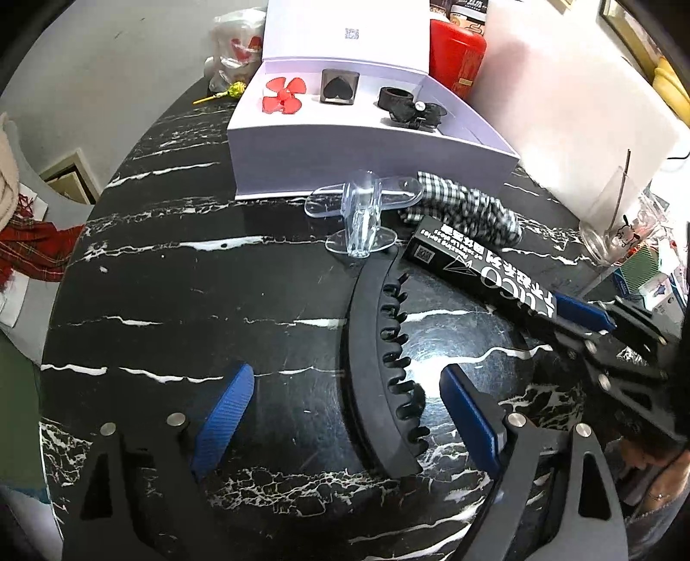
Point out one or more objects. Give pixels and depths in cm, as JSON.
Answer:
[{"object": "open white box", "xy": [367, 151], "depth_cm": 15.8}, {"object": "black marble table", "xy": [181, 302], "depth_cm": 13.3}, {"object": "black printed carton", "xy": [483, 268], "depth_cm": 14.7}]

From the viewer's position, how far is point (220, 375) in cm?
11.8

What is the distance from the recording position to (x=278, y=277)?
149mm

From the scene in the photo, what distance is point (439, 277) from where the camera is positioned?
0.538ft

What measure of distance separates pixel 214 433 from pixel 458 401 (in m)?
0.09

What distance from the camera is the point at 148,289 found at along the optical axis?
0.438ft

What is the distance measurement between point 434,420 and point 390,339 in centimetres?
5.0

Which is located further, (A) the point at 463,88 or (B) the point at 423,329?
(A) the point at 463,88

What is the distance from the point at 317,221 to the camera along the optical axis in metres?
0.17

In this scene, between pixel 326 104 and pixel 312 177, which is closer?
pixel 312 177

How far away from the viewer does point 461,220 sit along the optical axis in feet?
0.57

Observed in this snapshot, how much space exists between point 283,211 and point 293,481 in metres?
0.16

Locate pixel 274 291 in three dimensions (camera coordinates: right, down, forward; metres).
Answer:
(-0.039, 0.000, 0.145)

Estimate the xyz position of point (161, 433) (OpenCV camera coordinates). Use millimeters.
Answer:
(-56, 43, 59)

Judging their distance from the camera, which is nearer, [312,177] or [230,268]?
[230,268]

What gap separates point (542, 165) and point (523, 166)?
3.0cm

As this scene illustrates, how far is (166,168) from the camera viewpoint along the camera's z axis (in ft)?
0.62

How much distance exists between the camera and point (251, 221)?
167 mm
